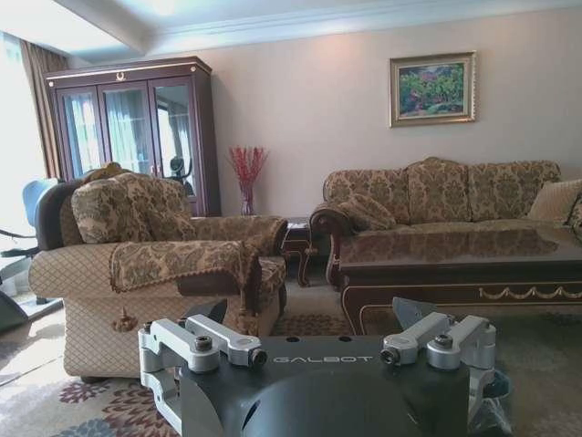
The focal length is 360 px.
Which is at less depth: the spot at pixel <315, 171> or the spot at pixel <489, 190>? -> the spot at pixel <489, 190>
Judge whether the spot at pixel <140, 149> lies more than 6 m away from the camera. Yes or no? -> no
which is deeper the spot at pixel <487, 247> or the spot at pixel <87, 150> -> the spot at pixel <87, 150>
